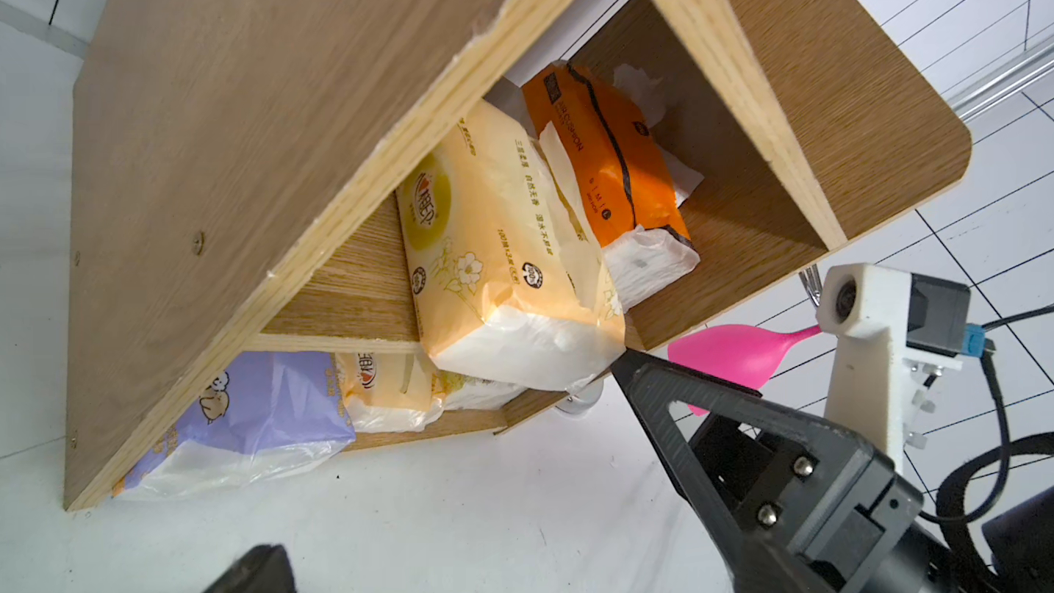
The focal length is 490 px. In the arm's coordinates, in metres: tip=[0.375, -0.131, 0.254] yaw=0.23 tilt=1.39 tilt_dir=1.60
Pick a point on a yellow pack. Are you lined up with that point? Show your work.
Yellow pack: pixel (512, 286)
Going straight down, the gripper lands: below the image
Offset right in the image: about 0.019 m
Offset up in the image: about 0.094 m
Image right, in the arm's axes = (cos(yaw), sin(yaw)) = (cos(0.23), sin(0.23)) = (0.974, 0.228)
Image up, in the arm's axes = (-sin(yaw), cos(yaw)) = (-0.228, 0.974)
Move = offset right * image right + offset up * image up = 0.019 * (0.974, 0.228) + 0.094 * (-0.228, 0.974) = (-0.003, 0.096) m
New position = tip + move = (0.375, -0.131) + (-0.003, 0.096) = (0.372, -0.035) m
Distance to move = sqrt((-0.003)^2 + 0.096^2) = 0.096 m
Lined up (within 0.02 m)? 0.096 >= 0.02, so no
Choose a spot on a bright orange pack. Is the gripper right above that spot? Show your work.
Bright orange pack: pixel (620, 170)
Going straight down, the gripper lands: below the image
Offset right in the image: about 0.099 m
Offset up in the image: about 0.240 m
Image right, in the arm's axes = (cos(yaw), sin(yaw)) = (cos(0.23), sin(0.23)) = (0.974, 0.228)
Image up, in the arm's axes = (-sin(yaw), cos(yaw)) = (-0.228, 0.974)
Move = offset right * image right + offset up * image up = 0.099 * (0.974, 0.228) + 0.240 * (-0.228, 0.974) = (0.042, 0.256) m
New position = tip + move = (0.375, -0.131) + (0.042, 0.256) = (0.417, 0.125) m
Distance to move = sqrt(0.042^2 + 0.256^2) = 0.259 m
Lined up (within 0.02 m)? 0.259 >= 0.02, so no
